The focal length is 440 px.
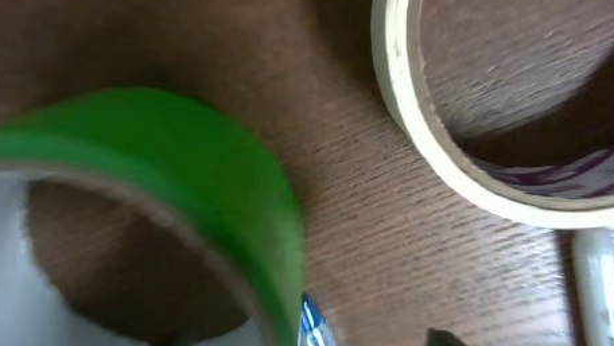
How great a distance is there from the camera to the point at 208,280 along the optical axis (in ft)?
0.437

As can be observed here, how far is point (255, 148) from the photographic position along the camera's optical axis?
0.371ft

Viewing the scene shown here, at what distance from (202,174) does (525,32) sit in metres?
0.088

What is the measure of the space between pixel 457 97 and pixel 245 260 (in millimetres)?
74

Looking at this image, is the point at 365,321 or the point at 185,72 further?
the point at 365,321

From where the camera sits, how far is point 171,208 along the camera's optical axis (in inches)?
2.74

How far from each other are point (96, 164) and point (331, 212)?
0.071 m

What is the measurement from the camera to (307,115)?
0.117 m

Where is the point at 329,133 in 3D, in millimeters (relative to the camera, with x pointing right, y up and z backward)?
(6, 10, -119)

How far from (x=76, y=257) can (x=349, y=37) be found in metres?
0.103

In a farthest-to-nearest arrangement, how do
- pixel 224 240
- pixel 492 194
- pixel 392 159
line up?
pixel 392 159 > pixel 492 194 > pixel 224 240

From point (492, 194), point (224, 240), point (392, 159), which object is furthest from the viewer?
point (392, 159)

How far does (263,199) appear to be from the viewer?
94 mm

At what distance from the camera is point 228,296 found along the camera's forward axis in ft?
0.444

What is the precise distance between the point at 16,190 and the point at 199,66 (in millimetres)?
64

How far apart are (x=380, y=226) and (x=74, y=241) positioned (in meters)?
0.091

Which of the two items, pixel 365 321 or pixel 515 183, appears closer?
pixel 515 183

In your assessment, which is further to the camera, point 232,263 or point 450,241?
point 450,241

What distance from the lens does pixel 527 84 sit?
0.374ft

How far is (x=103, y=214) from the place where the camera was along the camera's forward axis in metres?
0.127

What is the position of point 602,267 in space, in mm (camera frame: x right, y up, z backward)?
(83, -26, -119)

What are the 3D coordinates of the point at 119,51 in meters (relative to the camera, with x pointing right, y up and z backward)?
(-0.048, 0.031, -0.113)

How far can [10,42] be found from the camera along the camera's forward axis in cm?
11.3
